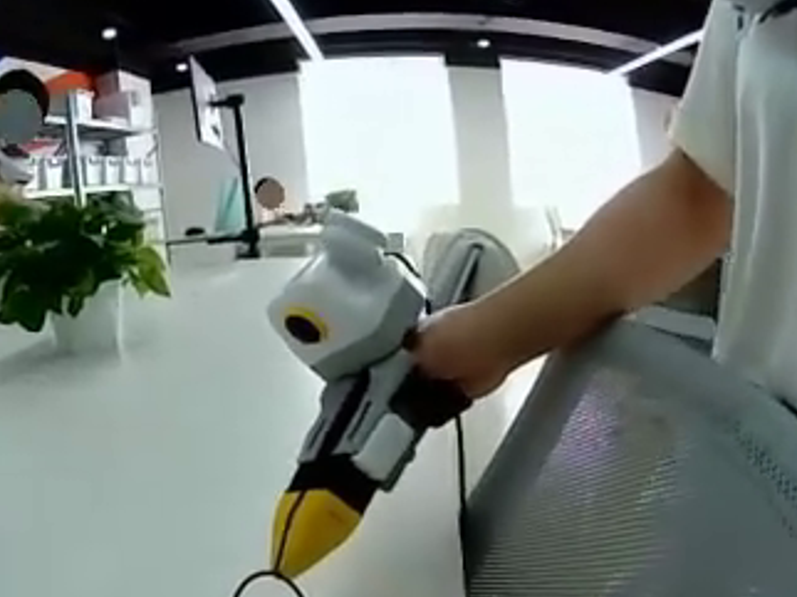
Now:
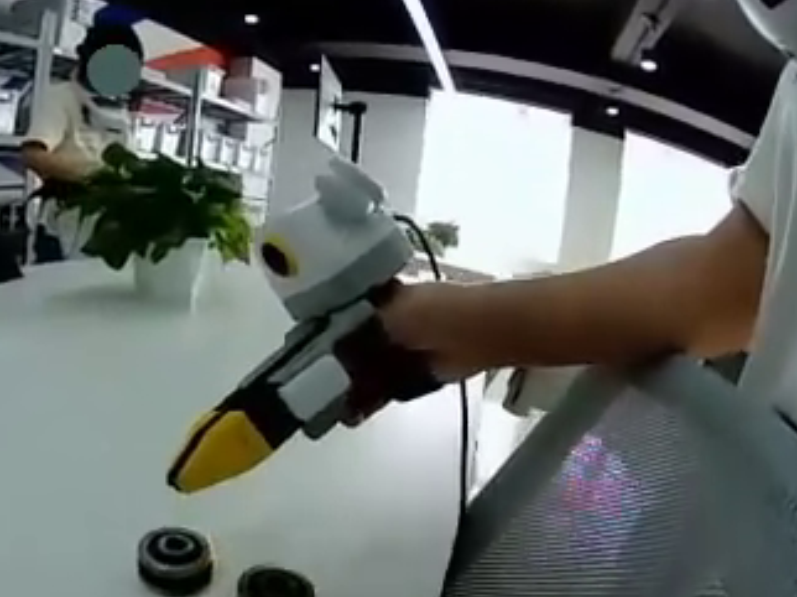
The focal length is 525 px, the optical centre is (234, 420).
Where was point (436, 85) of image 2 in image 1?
[304, 57]
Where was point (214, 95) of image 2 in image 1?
[87, 118]
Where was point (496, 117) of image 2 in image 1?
[369, 74]
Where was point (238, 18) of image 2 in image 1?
[96, 35]
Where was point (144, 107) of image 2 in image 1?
[22, 146]
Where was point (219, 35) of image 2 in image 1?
[79, 57]
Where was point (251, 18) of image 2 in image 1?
[108, 33]
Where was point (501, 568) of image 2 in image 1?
[509, 581]
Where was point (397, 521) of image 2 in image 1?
[399, 552]
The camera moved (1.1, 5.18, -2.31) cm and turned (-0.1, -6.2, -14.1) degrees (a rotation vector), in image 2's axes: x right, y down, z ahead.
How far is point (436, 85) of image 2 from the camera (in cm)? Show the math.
Same point in image 1: (304, 57)
Lens distortion: too large to triangulate
Depth ≈ 475.0 cm
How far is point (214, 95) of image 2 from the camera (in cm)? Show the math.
Same point in image 1: (87, 118)
Lens distortion: too large to triangulate
Depth ≈ 359.6 cm
